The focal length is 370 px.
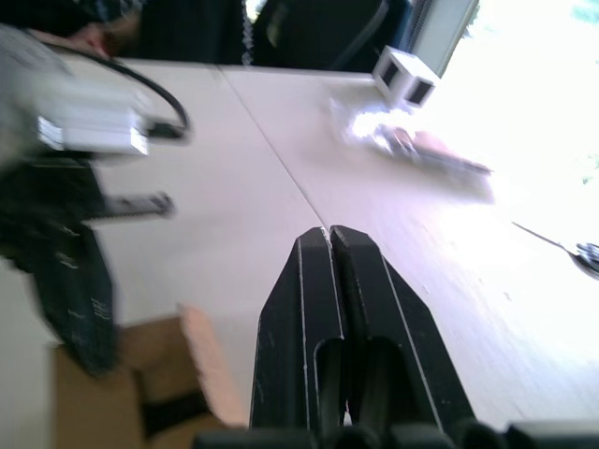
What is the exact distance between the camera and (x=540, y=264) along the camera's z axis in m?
0.389

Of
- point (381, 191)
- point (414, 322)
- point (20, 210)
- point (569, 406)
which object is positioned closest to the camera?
point (414, 322)

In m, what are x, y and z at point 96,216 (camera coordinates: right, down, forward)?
(-0.093, -0.003, 0.166)

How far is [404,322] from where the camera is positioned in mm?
64

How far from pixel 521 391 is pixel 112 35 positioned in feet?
3.273

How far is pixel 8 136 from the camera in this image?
14.3 cm

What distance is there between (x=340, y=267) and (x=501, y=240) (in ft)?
1.272

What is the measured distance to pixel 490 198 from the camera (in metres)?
0.455

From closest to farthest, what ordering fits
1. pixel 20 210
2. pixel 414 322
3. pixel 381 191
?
pixel 414 322, pixel 20 210, pixel 381 191

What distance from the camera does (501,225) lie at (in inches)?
16.60

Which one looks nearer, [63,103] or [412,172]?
[63,103]

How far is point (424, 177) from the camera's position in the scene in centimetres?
45.2

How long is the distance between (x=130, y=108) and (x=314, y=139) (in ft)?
1.029

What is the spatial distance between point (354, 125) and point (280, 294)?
45.7cm

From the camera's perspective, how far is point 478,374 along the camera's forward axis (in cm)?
27.2

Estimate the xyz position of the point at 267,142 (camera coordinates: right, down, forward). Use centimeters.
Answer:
(-3.9, -9.3, 42.7)

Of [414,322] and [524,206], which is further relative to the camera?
[524,206]

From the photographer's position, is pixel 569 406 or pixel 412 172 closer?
pixel 569 406

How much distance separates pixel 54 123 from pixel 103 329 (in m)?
0.087

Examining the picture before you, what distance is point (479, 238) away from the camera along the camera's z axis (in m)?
0.395

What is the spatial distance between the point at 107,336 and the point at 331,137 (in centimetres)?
36.5

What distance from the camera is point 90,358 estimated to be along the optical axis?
148 mm

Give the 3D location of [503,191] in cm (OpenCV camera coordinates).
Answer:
(26.1, -4.1, 47.4)
